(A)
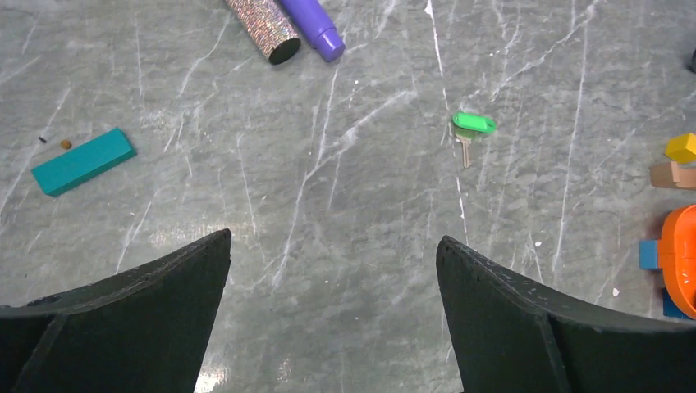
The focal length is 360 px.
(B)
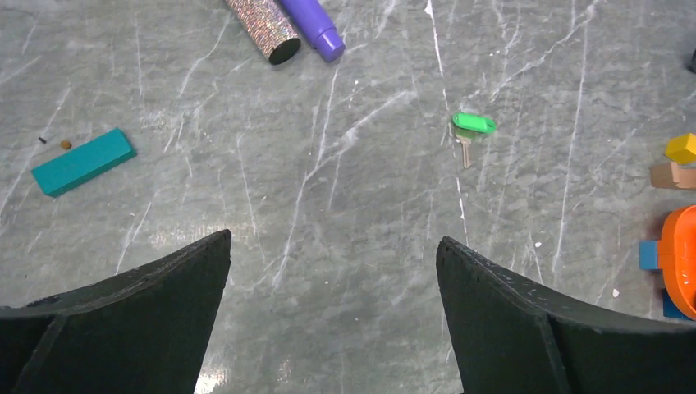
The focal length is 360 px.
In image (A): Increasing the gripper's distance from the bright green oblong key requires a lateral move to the left.
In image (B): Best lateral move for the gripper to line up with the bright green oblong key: right.
